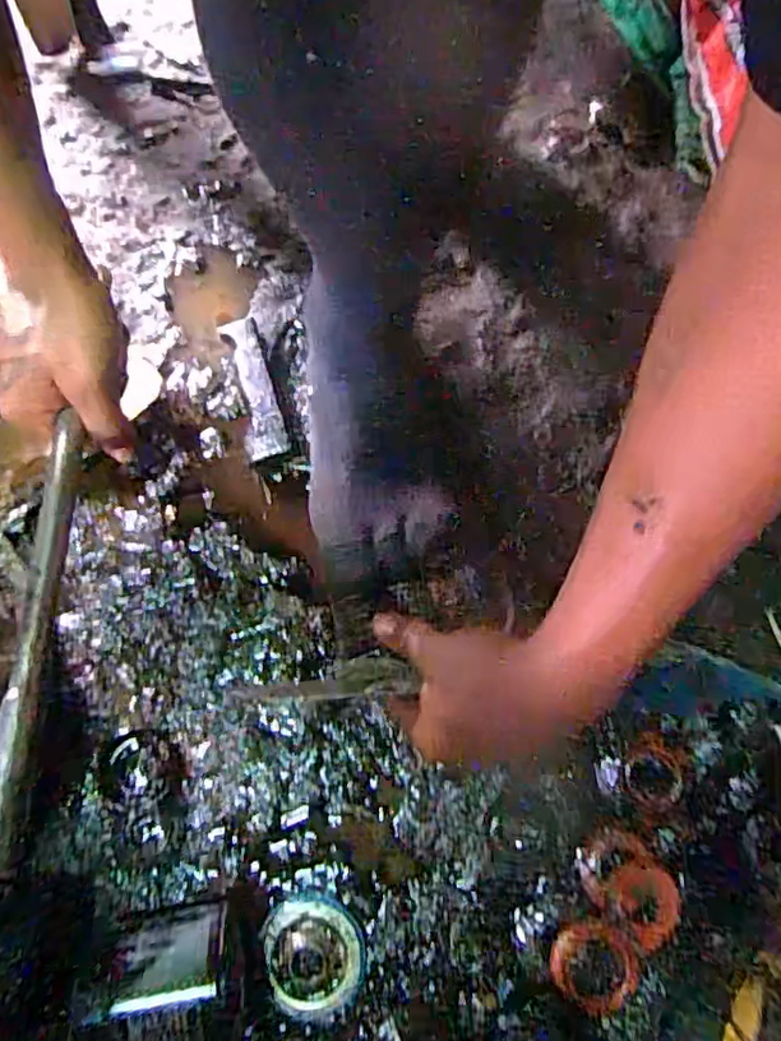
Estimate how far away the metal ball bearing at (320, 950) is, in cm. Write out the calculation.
Edges: (314, 891), (314, 1023)
True span ≈ 7.9 cm
Span in pixels = 1023 - 891 = 132 px
Focal length ≈ 720 px
Depth = focal length · true span / span in pixels = 720 · 7.9 / 132 = 43.1 cm
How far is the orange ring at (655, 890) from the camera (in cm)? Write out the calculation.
Edges: (627, 862), (667, 941)
True span ≈ 5.4 cm
Span in pixels = √((667 - 627)² + (941 - 862)²) = 89 px
Depth = focal length · true span / span in pixels = 720 · 5.4 / 89 = 43.7 cm
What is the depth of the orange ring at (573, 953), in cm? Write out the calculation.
Edges: (593, 918), (593, 1016)
True span ≈ 5.9 cm
Span in pixels = 1016 - 918 = 98 px
Depth = focal length · true span / span in pixels = 720 · 5.9 / 98 = 43.3 cm
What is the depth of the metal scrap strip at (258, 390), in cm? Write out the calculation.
Edges: (235, 323), (271, 459)
True span ≈ 10.6 cm
Span in pixels = √((271 - 235)² + (459 - 323)²) = 141 px
Depth = focal length · true span / span in pixels = 720 · 10.6 / 141 = 54.1 cm
